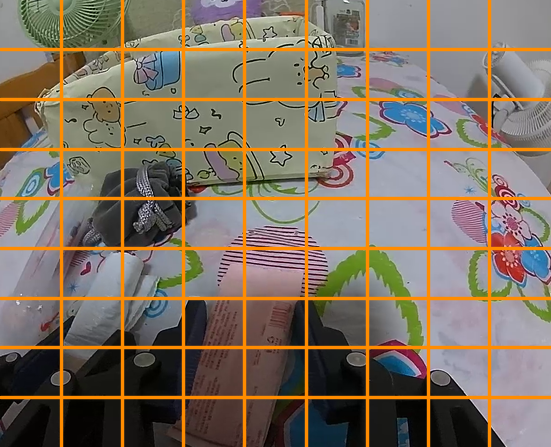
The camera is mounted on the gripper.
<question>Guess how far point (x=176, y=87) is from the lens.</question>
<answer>0.136 meters</answer>
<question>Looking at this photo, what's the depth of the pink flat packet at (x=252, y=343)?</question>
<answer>0.111 meters</answer>
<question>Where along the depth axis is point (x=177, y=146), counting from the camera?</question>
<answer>0.165 meters</answer>
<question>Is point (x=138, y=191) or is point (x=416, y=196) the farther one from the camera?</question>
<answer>Point (x=416, y=196)</answer>
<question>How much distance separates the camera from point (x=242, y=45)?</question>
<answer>0.124 meters</answer>
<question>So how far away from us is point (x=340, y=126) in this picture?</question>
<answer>0.245 meters</answer>
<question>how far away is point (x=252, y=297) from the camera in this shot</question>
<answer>0.127 meters</answer>
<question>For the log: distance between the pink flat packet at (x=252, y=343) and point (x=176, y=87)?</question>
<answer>0.135 meters</answer>
